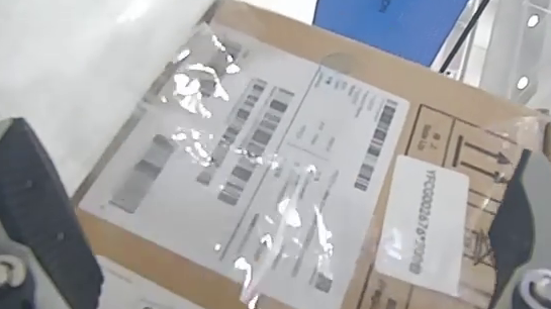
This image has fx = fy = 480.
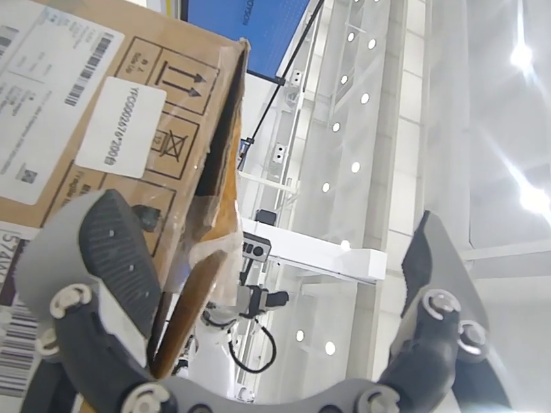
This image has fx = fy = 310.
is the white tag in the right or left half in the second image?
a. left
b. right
a

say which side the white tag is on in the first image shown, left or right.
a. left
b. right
b

